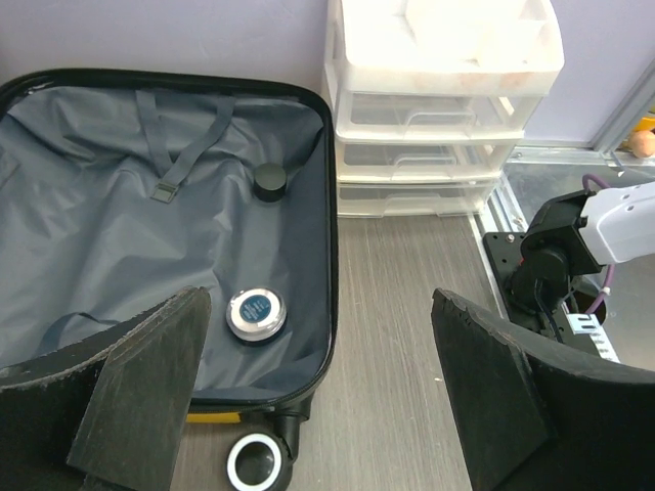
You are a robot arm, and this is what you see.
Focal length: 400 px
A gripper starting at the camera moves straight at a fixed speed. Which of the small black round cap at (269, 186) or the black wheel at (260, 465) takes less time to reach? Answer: The black wheel
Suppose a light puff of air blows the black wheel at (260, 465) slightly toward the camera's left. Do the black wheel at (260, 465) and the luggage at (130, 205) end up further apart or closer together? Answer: Closer together
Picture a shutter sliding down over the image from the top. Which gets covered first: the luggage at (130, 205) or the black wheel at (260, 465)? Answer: The luggage
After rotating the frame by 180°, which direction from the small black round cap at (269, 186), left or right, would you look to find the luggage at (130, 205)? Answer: Right
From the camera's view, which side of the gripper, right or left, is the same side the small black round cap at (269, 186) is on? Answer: Left
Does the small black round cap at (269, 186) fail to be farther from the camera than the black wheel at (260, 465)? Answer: No
